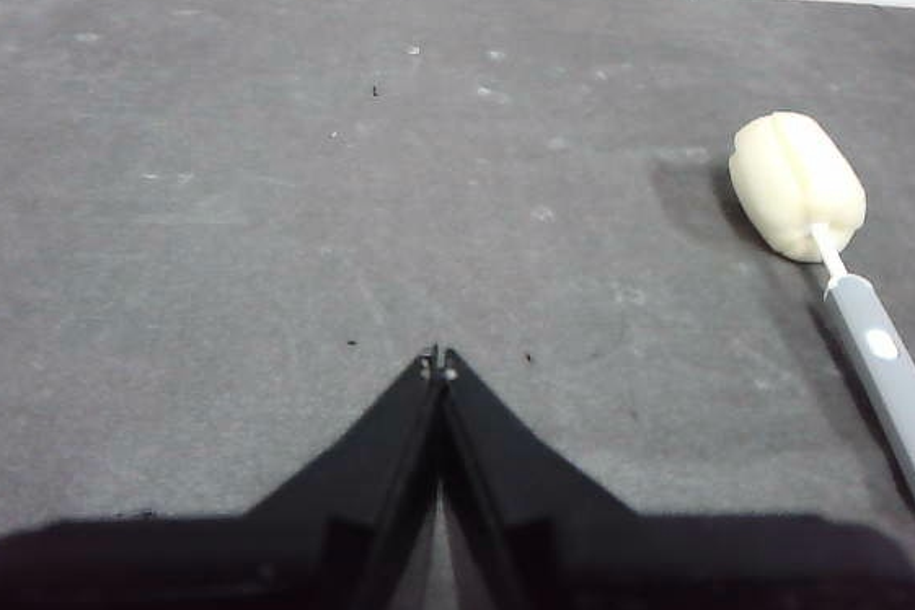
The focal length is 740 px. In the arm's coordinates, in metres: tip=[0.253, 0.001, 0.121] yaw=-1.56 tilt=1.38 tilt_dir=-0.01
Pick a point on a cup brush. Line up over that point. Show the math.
Cup brush: at (826, 248)
Going straight down, the gripper lands: below the picture
Gap right in the picture ≈ 0.186 m
Gap up in the picture ≈ 0.187 m
Picture right, in the arm's axes = (cos(yaw), sin(yaw)) = (cos(-1.56), sin(-1.56)) = (0.011, -1.000)
Picture up, in the arm's axes = (-sin(yaw), cos(yaw)) = (1.000, 0.011)
Move = gap right × picture right + gap up × picture up = 0.186 × (0.011, -1.000) + 0.187 × (1.000, 0.011) = (0.189, -0.184) m
New position = tip + move = (0.253, 0.001) + (0.189, -0.184) = (0.442, -0.183) m
Length of the move = √(0.189² + (-0.184)²) = 0.264 m
Lined up before the move (within 0.02 m)? 0.264 ≥ 0.02, so no
